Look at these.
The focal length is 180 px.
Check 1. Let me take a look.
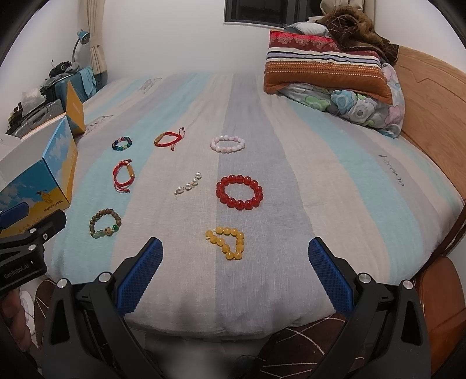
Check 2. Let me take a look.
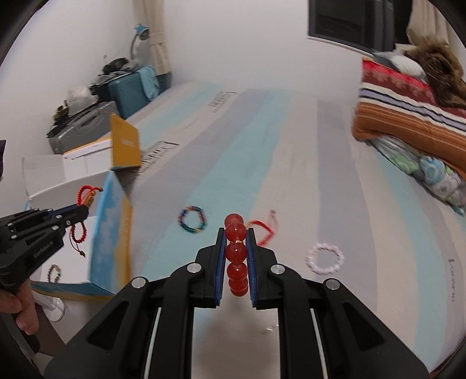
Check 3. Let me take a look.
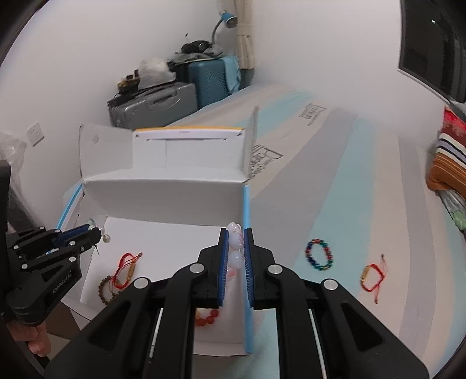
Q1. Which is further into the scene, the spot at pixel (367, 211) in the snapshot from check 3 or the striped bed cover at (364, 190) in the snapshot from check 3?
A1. The striped bed cover at (364, 190) in the snapshot from check 3.

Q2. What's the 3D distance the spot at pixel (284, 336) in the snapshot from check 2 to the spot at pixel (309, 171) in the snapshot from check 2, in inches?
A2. About 19.8 inches.

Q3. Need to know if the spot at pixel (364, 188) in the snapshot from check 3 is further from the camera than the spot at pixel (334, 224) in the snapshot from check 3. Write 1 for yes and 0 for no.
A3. 1

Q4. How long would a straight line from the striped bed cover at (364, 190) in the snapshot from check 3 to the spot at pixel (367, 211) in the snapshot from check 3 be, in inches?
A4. About 3.6 inches.

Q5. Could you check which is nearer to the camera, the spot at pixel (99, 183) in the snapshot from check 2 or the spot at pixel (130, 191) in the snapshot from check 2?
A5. The spot at pixel (99, 183) in the snapshot from check 2.

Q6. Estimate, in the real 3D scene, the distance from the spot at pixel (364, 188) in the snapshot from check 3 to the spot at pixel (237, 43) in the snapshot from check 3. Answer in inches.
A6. About 43.7 inches.

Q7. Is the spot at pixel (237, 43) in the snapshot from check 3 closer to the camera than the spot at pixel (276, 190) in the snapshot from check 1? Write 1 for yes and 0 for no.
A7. 0

